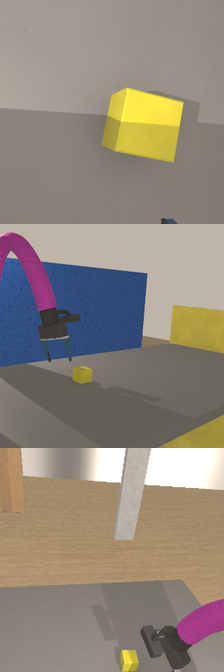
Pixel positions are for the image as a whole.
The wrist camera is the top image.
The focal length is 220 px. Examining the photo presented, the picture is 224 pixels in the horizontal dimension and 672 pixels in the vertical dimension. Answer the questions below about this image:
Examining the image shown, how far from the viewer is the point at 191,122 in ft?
0.661

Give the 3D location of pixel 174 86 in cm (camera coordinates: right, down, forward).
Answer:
(5.6, -2.3, 19.9)

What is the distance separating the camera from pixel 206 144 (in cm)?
20.4

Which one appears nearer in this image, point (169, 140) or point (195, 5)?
point (169, 140)

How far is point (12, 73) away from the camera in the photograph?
0.532 feet

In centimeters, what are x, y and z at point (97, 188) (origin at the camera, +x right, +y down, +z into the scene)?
(-1.2, 6.1, 17.6)

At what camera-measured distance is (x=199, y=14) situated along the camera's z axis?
0.687ft

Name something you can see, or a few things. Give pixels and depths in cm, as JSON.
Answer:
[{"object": "cube", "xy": [143, 124], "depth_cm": 14.3}]

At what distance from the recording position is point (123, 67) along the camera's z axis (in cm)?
18.7

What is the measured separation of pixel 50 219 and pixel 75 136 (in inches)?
2.58

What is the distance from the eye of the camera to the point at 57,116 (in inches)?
6.69

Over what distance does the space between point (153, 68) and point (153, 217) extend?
0.128m

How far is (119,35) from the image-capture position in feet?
0.613

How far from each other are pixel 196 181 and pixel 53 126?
135 mm

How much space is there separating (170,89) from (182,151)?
57mm

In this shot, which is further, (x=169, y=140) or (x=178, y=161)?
(x=178, y=161)

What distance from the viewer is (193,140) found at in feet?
0.661
